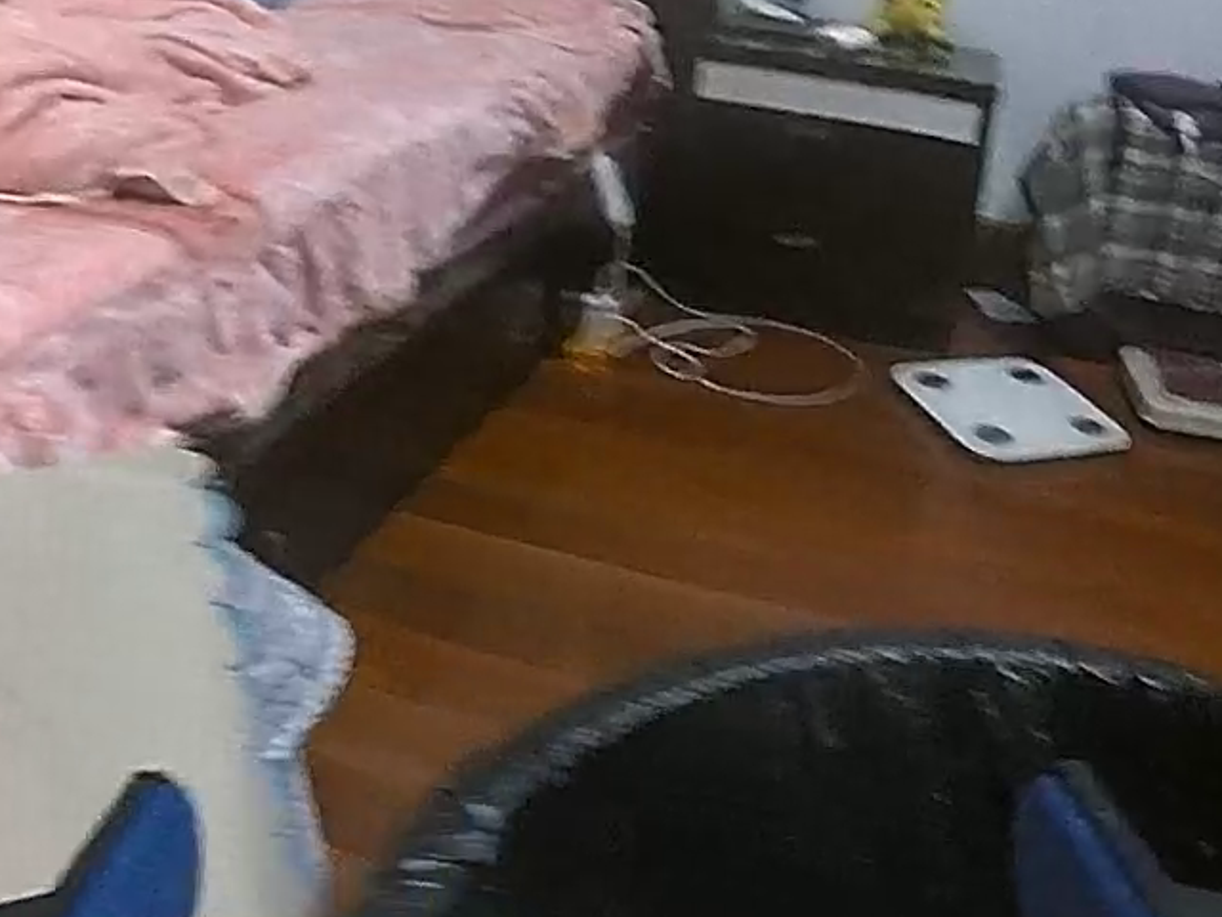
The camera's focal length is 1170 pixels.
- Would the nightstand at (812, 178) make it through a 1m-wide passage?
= Yes
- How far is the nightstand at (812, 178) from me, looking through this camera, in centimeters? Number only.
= 182.9
